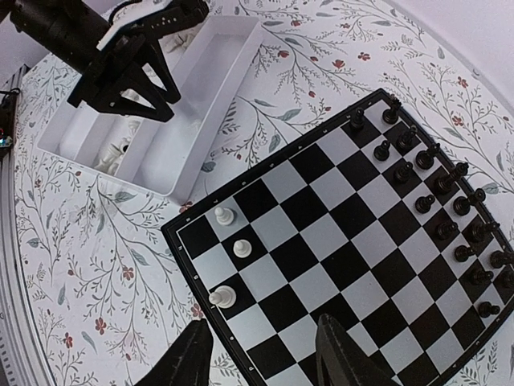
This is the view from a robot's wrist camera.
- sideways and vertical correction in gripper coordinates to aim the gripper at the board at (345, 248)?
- 7.4 centimetres to the right, then 5.3 centimetres down
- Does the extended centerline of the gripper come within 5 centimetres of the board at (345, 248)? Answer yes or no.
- No
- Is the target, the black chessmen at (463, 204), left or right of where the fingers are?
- Right
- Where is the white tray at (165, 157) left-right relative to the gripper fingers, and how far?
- 10.7 centimetres to the left
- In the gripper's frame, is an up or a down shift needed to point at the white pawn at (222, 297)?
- Down
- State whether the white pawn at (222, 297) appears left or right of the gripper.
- Left
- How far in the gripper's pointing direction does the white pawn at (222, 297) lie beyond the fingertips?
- 9.3 centimetres
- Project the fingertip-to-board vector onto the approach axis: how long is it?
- 11.9 centimetres
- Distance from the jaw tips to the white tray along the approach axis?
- 22.6 centimetres
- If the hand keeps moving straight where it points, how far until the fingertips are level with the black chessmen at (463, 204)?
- 12.0 centimetres
